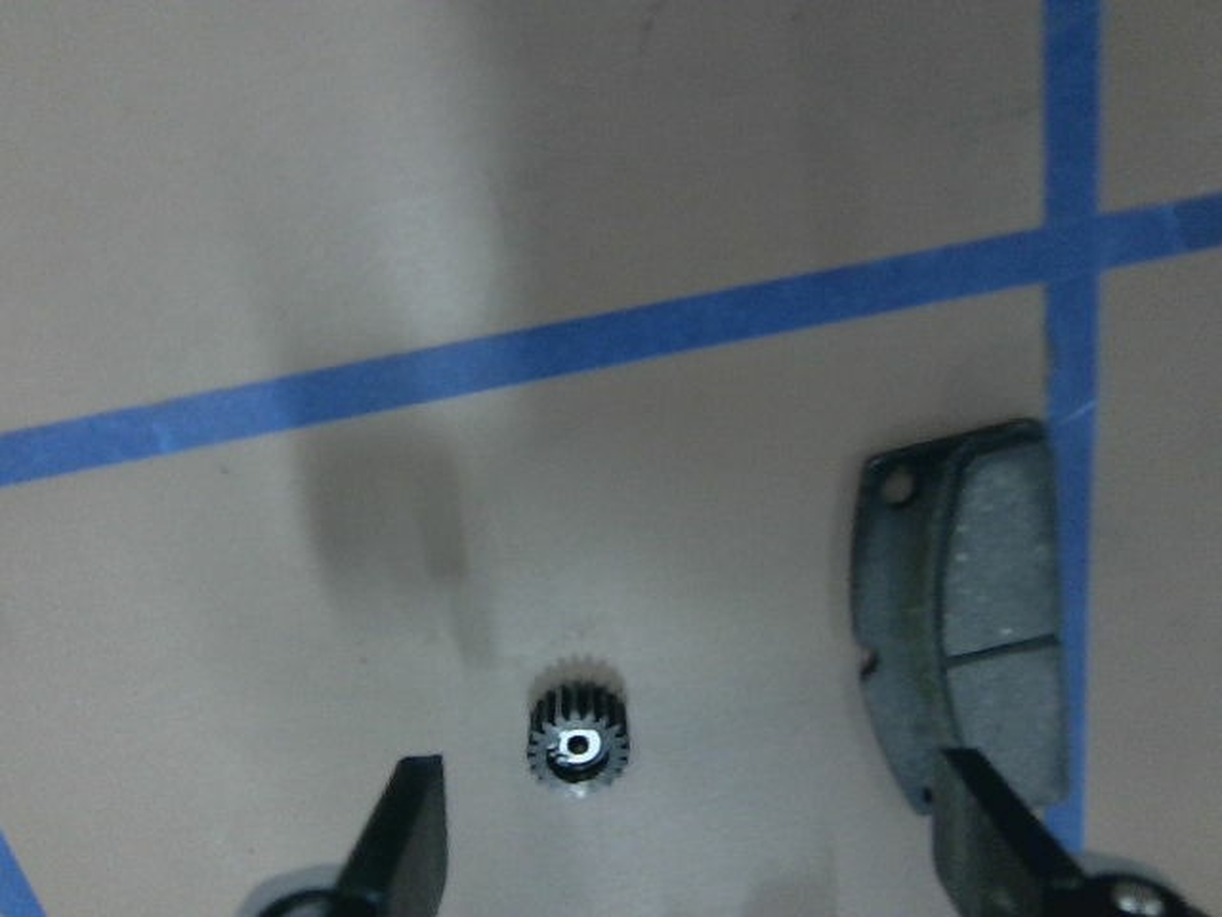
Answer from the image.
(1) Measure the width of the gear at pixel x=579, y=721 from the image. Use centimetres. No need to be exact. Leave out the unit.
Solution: 2
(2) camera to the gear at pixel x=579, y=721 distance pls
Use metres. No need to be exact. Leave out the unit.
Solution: 0.18
